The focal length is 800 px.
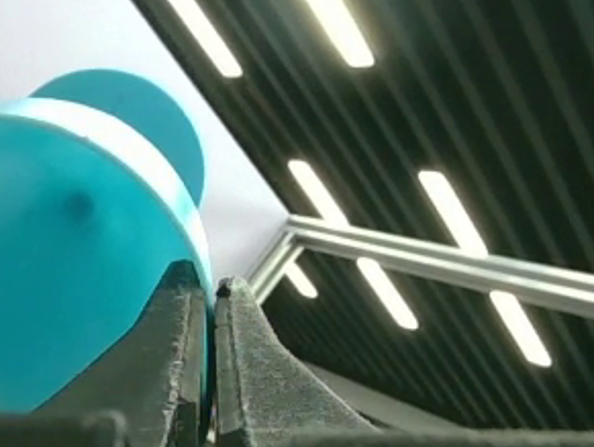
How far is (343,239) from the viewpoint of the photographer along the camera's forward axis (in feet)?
3.376

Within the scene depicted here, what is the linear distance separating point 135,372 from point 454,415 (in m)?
4.887

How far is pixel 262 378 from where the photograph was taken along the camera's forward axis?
9.4cm

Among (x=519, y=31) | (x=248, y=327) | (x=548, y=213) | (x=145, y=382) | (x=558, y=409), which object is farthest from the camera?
(x=558, y=409)

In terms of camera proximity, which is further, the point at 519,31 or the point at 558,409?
the point at 558,409

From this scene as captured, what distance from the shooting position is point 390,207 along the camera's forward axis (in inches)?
139.20

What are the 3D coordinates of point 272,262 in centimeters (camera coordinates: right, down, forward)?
(-3.6, 5.2, 110.0)

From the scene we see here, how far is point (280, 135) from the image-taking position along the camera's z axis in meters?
3.623

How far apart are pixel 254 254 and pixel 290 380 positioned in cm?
100.3

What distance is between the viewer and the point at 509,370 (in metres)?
4.042

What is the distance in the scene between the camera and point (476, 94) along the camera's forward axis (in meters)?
2.664

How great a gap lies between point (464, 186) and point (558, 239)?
0.385 m

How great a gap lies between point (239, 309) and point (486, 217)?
3.128 metres

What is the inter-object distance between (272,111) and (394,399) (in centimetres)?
215.0

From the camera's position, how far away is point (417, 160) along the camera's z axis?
10.342 ft

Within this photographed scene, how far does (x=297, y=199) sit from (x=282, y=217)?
2883 mm

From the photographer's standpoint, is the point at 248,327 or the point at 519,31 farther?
the point at 519,31

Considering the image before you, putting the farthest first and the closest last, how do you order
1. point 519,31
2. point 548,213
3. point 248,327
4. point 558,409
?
point 558,409
point 548,213
point 519,31
point 248,327

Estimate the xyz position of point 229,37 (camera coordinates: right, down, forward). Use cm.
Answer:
(-28.2, -76.7, 325.8)

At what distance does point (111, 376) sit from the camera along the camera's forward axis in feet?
0.302

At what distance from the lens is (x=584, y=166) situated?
8.750 ft

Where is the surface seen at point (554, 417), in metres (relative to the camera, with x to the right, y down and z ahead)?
(1.263, 0.959, 4.141)
